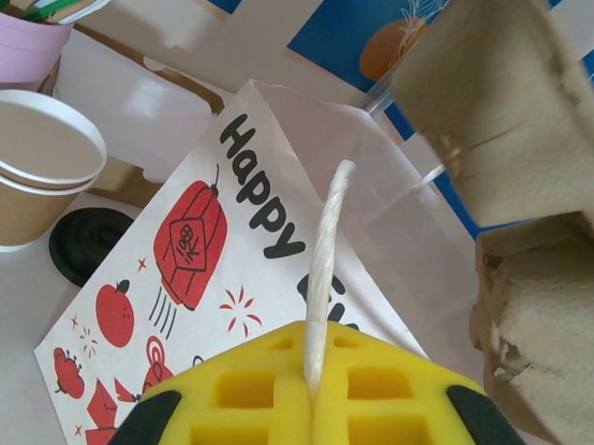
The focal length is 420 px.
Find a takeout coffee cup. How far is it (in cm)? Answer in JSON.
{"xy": [33, 158], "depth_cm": 27.9}
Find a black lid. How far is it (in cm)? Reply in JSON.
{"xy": [86, 235], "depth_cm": 36.6}
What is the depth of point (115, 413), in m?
0.242
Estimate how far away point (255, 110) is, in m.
0.194
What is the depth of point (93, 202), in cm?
41.6
